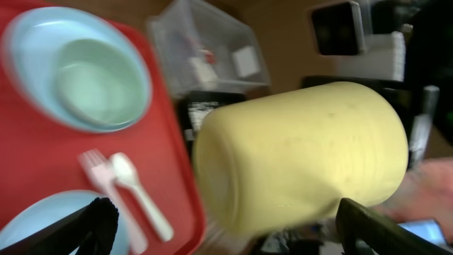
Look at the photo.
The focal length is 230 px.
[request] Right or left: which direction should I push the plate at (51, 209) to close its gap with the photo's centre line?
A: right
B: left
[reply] A
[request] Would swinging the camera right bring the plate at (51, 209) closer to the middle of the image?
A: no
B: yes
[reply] A
